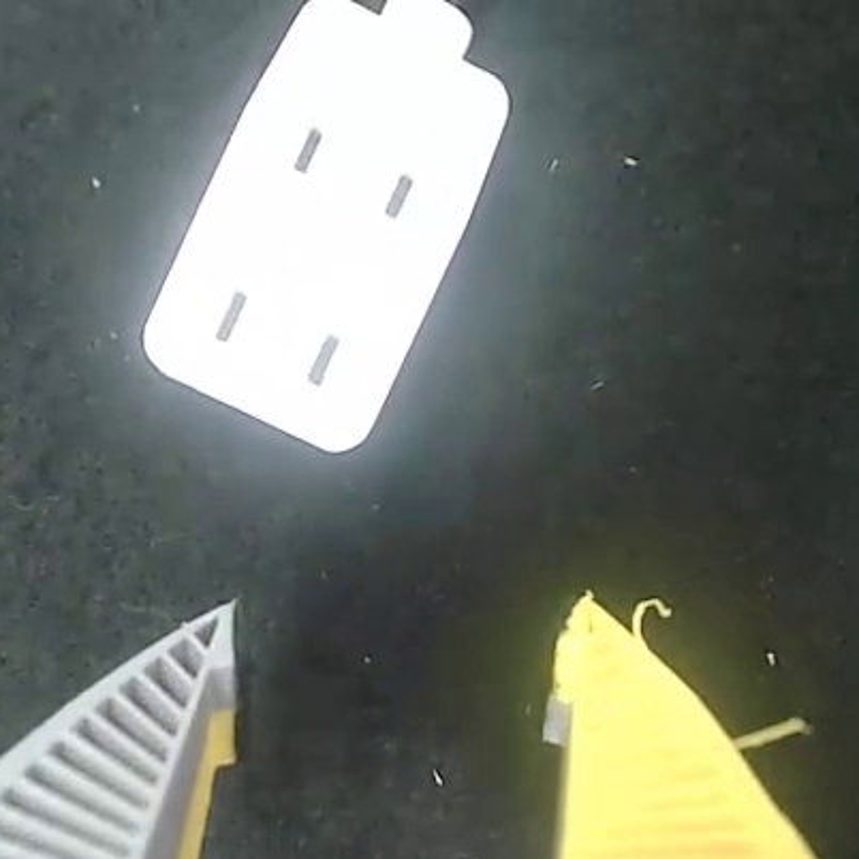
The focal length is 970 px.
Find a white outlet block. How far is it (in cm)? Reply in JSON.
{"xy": [328, 225], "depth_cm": 11.2}
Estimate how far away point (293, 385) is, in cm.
11.4
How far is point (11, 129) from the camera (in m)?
0.129
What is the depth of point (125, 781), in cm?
9.4
